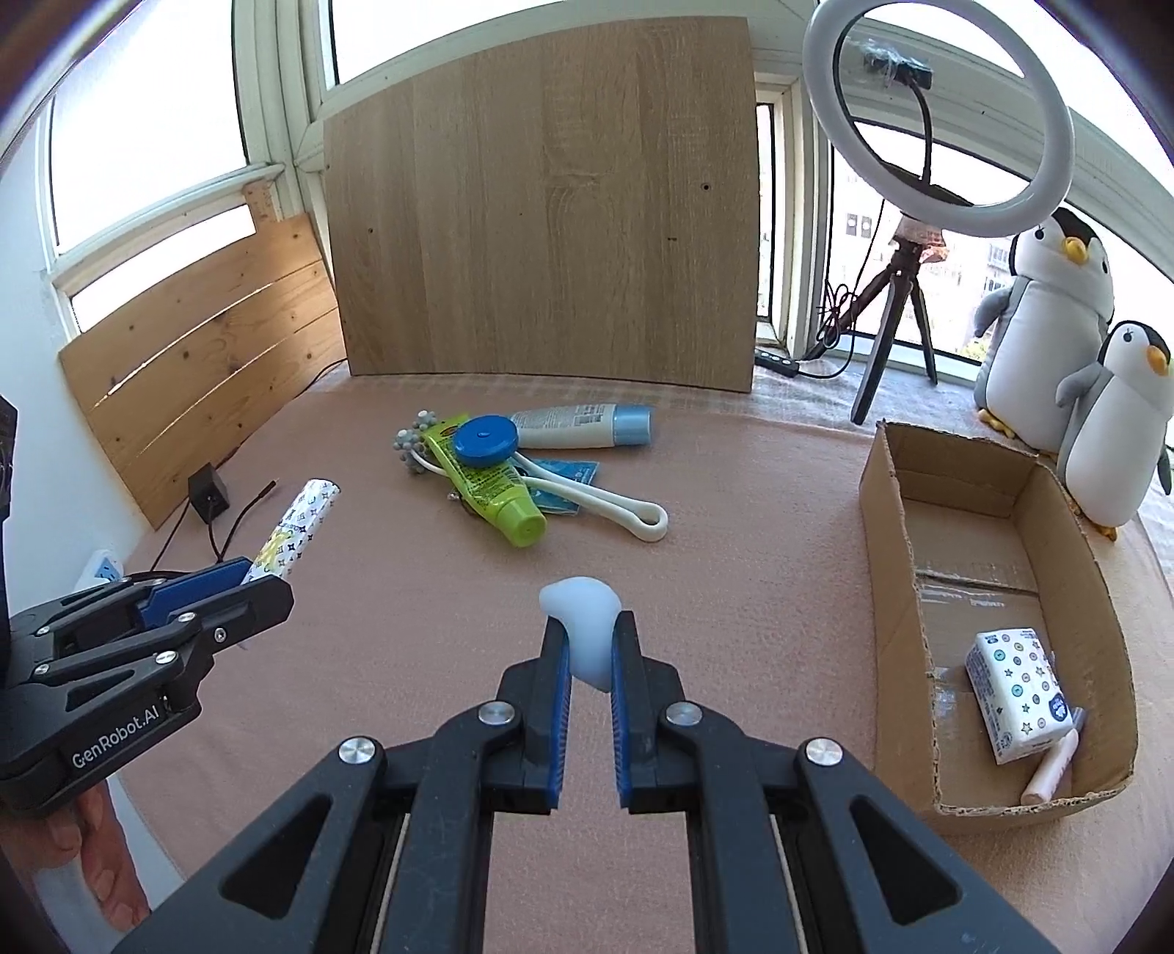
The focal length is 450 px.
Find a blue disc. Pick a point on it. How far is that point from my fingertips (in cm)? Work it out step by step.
Where the fingertips would meet: pixel (592, 634), depth ~ 12.9 cm
Blue disc: pixel (483, 442), depth ~ 32.2 cm
Forward = object depth - fingertip depth = 32.2 - 12.9 = 19.3 cm
Right of the fingertips ~ -7.8 cm
Down from the fingertips ~ -8.5 cm
Total distance = sqrt(forward**2 + right**2 + down**2) = sqrt(19.3**2 + (-7.8)**2 + (-8.5)**2) = 22.5 cm
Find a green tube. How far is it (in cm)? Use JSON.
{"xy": [495, 492], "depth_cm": 29.9}
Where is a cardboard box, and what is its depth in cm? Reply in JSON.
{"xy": [976, 541], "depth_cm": 24.8}
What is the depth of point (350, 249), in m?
0.481
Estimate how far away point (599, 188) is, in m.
0.364
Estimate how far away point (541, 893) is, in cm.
14.9
